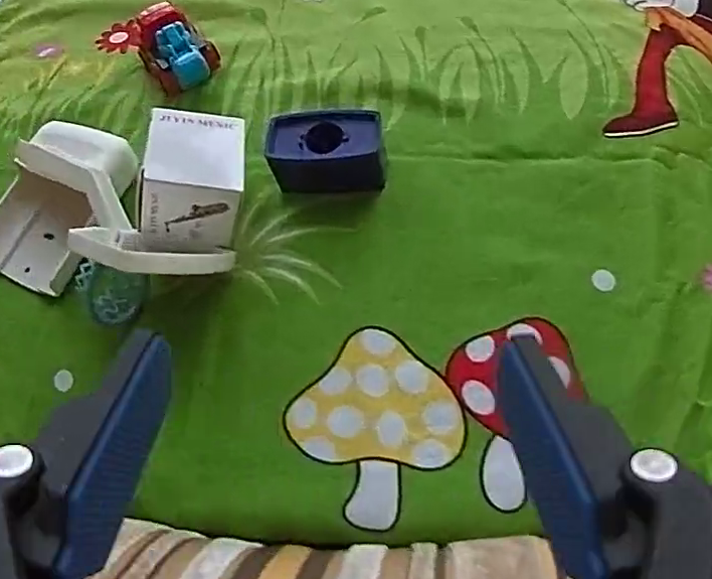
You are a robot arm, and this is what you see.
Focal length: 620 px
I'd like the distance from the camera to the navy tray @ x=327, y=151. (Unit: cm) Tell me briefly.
From where the picture was taken, the navy tray @ x=327, y=151 is about 26.7cm away.
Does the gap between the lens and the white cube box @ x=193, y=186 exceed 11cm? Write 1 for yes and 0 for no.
1
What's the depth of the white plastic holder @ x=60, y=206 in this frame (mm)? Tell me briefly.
Along the camera's viewing axis, the white plastic holder @ x=60, y=206 is 282mm out.
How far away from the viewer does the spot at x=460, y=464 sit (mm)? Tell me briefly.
The z-distance from the camera to the spot at x=460, y=464 is 214mm.
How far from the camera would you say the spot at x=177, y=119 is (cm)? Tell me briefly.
Seen from the camera, the spot at x=177, y=119 lies at a depth of 23.9cm.
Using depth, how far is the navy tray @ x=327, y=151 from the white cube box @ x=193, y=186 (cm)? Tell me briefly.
The straight-line distance between the navy tray @ x=327, y=151 and the white cube box @ x=193, y=186 is 6.7cm.
